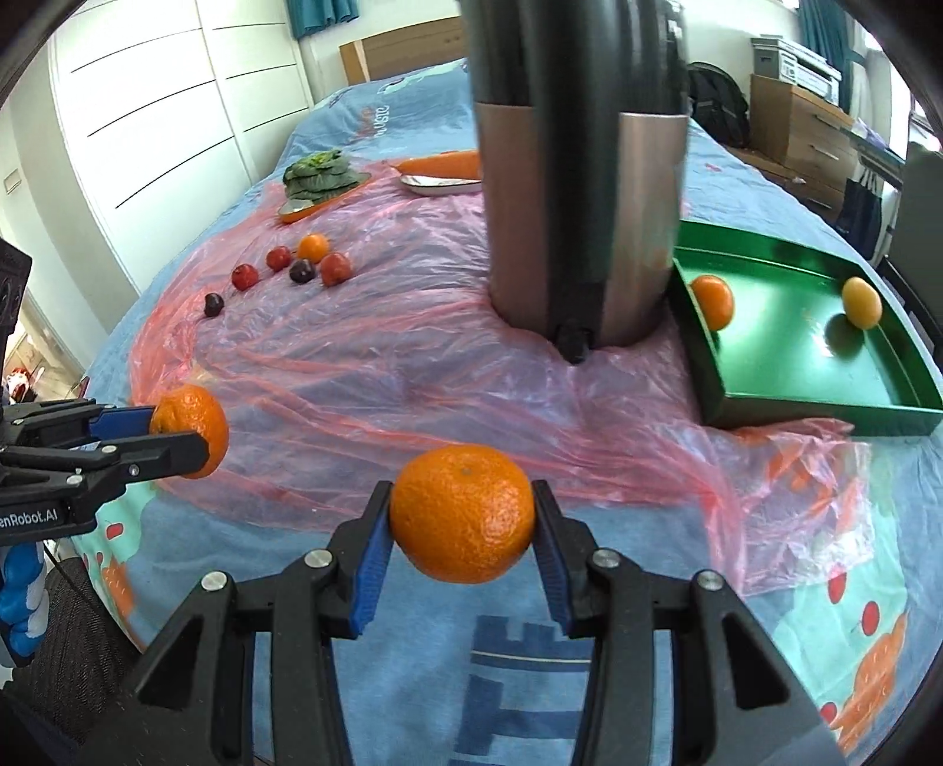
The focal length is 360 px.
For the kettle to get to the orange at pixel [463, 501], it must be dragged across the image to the left.
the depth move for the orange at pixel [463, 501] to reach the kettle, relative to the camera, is farther
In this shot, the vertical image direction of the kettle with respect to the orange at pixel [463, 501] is up.
